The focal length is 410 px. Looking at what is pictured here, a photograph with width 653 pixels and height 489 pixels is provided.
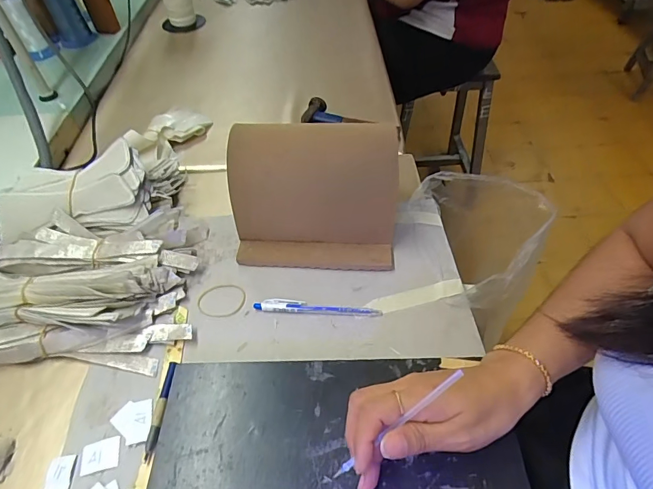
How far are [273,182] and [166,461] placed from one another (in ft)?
0.943

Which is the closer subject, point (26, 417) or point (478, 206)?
point (26, 417)

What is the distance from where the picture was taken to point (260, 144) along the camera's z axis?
1.450ft

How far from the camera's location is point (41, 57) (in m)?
0.795

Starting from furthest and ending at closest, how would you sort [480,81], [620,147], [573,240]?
[620,147] > [573,240] > [480,81]

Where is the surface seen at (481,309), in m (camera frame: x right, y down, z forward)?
(0.168, 0.070, 0.444)

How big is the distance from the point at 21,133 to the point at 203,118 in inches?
10.79

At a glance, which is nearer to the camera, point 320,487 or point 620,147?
point 320,487

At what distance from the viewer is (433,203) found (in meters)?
0.536

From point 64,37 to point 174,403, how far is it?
812mm

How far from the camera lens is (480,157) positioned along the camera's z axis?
55.26 inches

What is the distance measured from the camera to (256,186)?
0.464 m

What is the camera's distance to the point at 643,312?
22.3cm

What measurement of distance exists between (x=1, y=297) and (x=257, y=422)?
311 mm

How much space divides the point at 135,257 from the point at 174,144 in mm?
246

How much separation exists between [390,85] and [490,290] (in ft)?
2.605

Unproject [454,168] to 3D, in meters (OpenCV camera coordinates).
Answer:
(0.476, -0.284, 1.526)

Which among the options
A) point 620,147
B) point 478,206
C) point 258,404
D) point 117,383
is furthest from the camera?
point 620,147

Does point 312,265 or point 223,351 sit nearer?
point 223,351

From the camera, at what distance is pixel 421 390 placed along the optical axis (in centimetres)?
29.1

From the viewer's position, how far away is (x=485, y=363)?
0.329 meters

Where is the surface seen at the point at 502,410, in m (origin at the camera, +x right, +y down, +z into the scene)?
(0.126, 0.119, 0.293)

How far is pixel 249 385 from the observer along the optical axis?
377 millimetres
